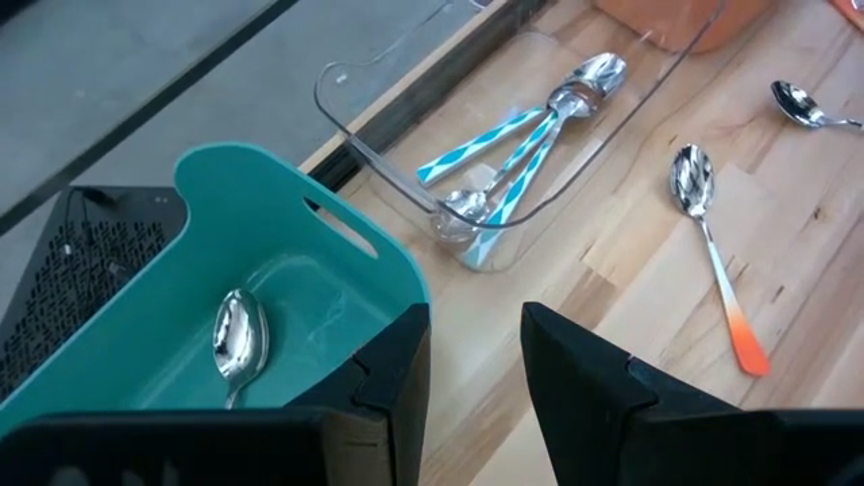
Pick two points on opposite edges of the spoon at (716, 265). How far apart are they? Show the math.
Actual size: about 16.6 cm
Opposite edges: (683, 149), (748, 373)
Size in pixels = sqrt((748 - 683)^2 + (373 - 149)^2) = 233 px
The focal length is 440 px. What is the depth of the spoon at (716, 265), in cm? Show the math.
Distance = focal length * actual size / size in pixels = 440 * 16.6 / 233 = 31.3 cm
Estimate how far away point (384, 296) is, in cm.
30.6
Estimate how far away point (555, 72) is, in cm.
40.0
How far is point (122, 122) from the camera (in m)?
1.521
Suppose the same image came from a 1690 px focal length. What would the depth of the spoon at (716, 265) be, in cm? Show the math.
Distance = focal length * actual size / size in pixels = 1690 * 16.6 / 233 = 120.4 cm
